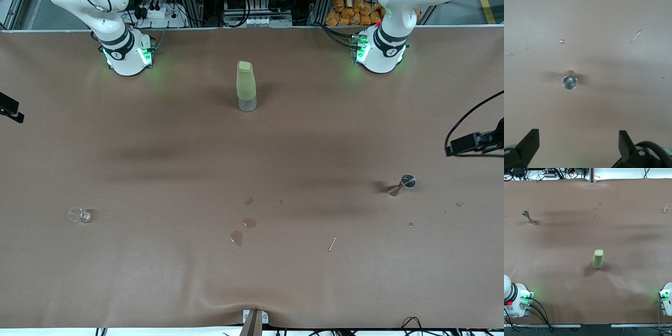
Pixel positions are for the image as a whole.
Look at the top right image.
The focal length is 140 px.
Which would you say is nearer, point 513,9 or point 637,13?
point 513,9

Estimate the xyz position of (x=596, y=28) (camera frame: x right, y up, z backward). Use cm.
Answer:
(3.2, 20.8, -51.2)

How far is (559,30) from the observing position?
498mm

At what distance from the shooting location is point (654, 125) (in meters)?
0.663

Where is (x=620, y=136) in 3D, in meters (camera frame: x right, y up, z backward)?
(0.037, -0.059, -0.152)

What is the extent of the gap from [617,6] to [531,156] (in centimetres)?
53.7

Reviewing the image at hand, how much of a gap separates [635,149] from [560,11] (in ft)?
1.651

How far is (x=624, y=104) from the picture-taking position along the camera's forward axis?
0.613 m

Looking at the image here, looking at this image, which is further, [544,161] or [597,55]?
[544,161]

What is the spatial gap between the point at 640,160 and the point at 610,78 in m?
0.485

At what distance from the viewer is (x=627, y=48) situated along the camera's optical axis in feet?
1.788

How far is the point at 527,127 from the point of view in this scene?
1.929 ft

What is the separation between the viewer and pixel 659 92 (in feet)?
2.021

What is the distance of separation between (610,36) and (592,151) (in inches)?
21.14

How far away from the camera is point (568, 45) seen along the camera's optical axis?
0.516 m

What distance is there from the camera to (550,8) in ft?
1.564
